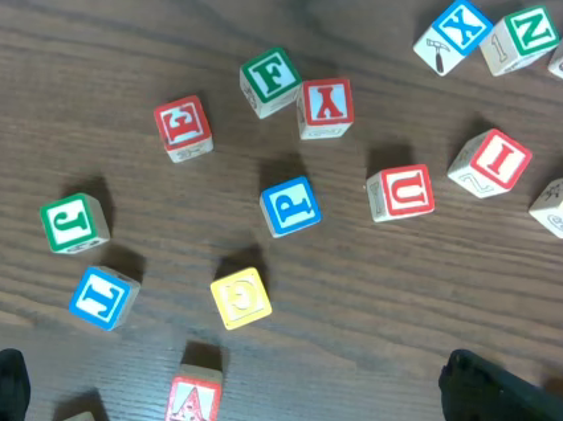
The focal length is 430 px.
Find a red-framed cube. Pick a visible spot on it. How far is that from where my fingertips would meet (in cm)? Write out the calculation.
Where the fingertips would meet: at (226, 375), depth ≈ 9.5 cm
Red-framed cube: at (179, 115), depth ≈ 27.1 cm
Ahead = object depth - fingertip depth = 27.1 - 9.5 = 17.6 cm
Right of the fingertips ≈ -3.1 cm
Down from the fingertips ≈ -10.1 cm
Total distance = √(ahead² + right² + down²) = √(17.6² + (-3.1)² + (-10.1)²) = 20.5 cm
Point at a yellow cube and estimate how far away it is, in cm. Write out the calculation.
Pixel: (237, 289)
Edges: (232, 274), (250, 322)
Span in the image = √((250 - 232)² + (322 - 274)²) = 51 px
True span ≈ 3.1 cm
Distance from the camera = focal length × true span / span in the image = 430 × 3.1 / 51 = 26.1 cm
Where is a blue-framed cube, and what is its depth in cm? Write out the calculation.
Pixel: (288, 200)
Edges: (264, 216), (315, 197)
Span in the image = √((315 - 264)² + (216 - 197)²) = 54 px
True span ≈ 3.3 cm
Distance from the camera = focal length × true span / span in the image = 430 × 3.3 / 54 = 26.3 cm
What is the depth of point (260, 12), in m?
0.309
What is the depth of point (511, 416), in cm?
6.9
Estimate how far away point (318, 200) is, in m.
0.296
